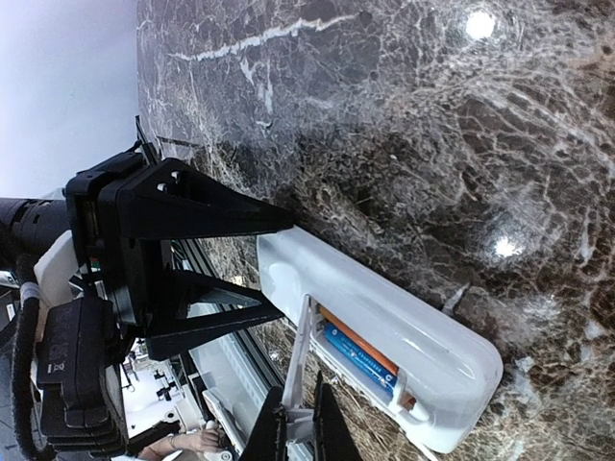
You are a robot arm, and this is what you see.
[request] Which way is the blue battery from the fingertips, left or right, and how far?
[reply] 1.7 cm to the right
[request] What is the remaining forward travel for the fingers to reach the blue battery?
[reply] 2.7 cm
